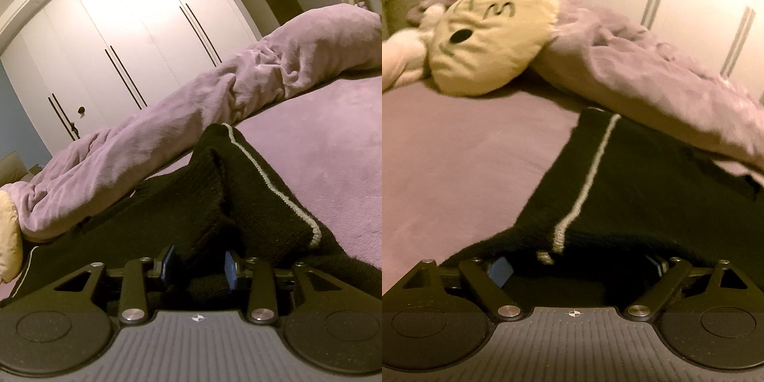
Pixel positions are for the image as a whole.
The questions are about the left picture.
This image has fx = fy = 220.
For the surface at (x=259, y=196) versus the long rolled purple blanket seen at (x=166, y=132), the deeper object is the long rolled purple blanket seen at (x=166, y=132).
As the crow flies, the long rolled purple blanket seen at (x=166, y=132) to the surface at (x=226, y=117) is 13.1 centimeters.
Of the surface at (x=110, y=22) and the surface at (x=140, y=166), the lower depth value goes to the surface at (x=140, y=166).
The camera is separated from the surface at (x=193, y=328) by 5.0 centimeters.
The camera sees the surface at (x=266, y=120) at a depth of 36.5 centimeters.
